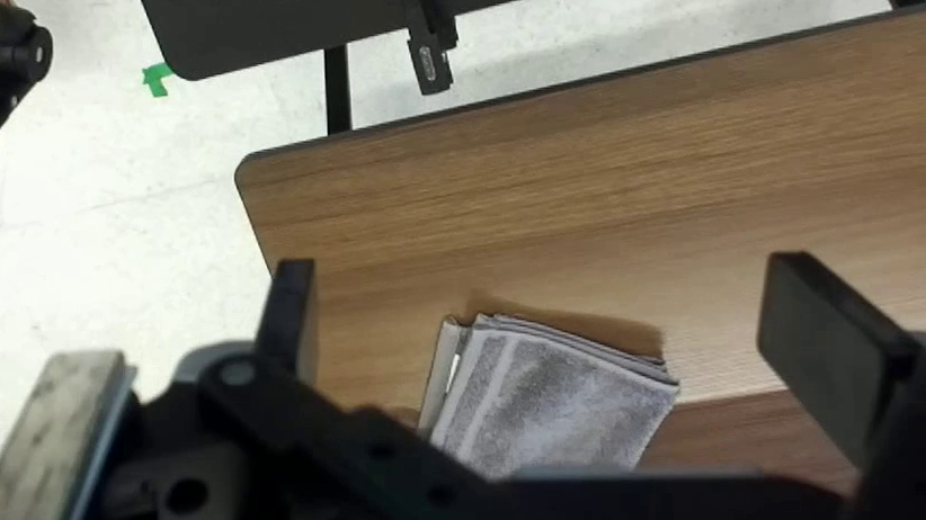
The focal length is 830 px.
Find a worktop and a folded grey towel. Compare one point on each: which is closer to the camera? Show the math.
Worktop: at (697, 186), depth ≈ 58.8 cm
Folded grey towel: at (553, 399), depth ≈ 66.7 cm
Depths: 58.8 < 66.7
Closer: worktop
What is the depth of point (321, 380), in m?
0.699
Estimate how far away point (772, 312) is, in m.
0.159
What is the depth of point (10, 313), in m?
1.607
